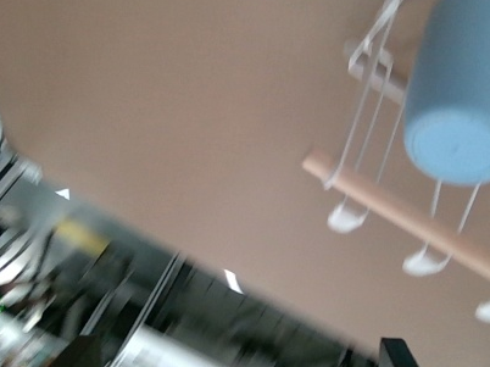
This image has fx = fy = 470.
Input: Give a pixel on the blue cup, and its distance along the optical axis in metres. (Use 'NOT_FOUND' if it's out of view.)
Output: (482, 77), 0.217 meters
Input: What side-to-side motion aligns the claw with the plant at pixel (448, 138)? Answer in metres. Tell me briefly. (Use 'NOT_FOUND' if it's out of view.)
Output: NOT_FOUND
